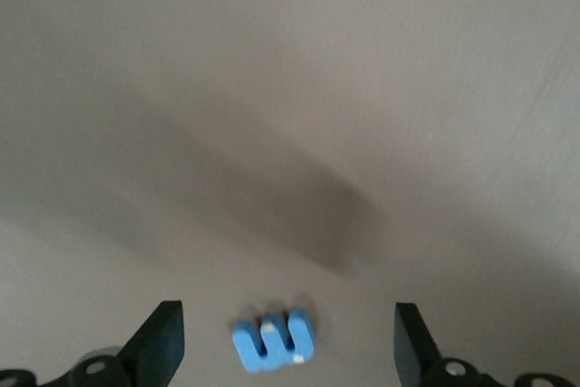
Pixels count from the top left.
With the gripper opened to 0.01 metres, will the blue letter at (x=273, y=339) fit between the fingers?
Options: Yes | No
No
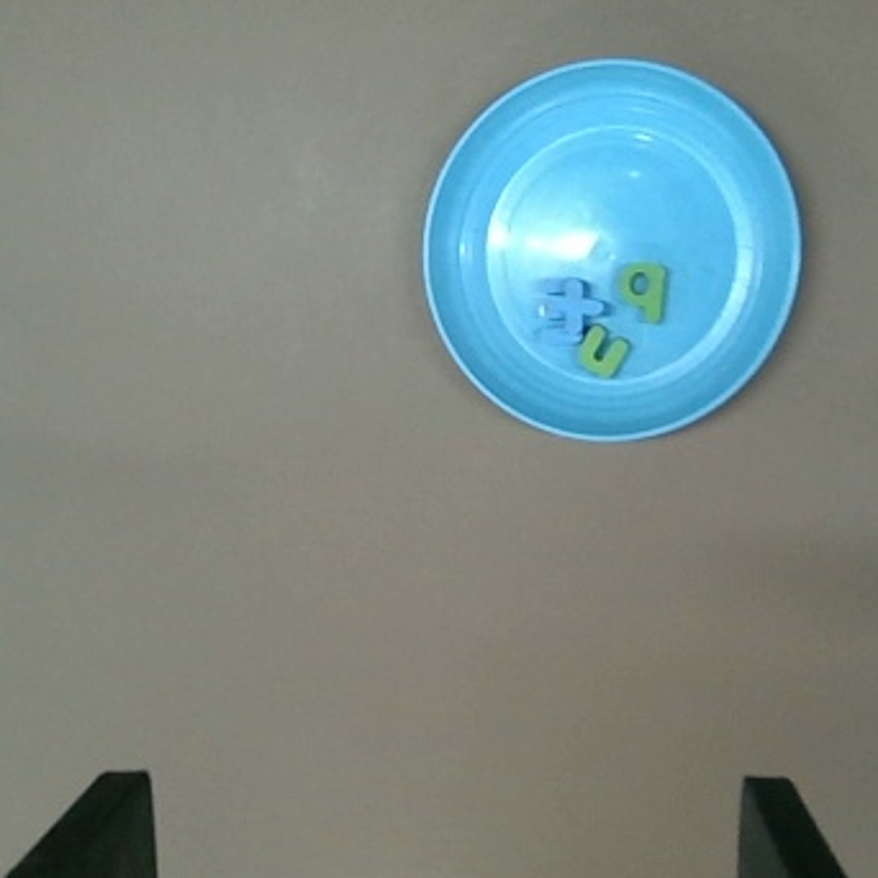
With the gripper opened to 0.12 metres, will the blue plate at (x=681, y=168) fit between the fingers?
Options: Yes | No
No
